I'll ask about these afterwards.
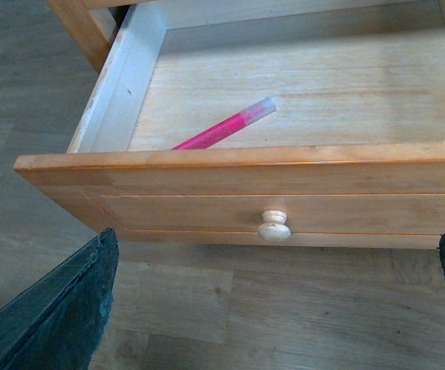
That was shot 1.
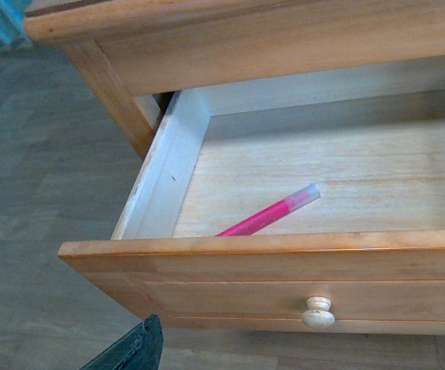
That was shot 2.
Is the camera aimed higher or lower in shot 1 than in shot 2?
lower
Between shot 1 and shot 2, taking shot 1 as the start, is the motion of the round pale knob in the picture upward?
no
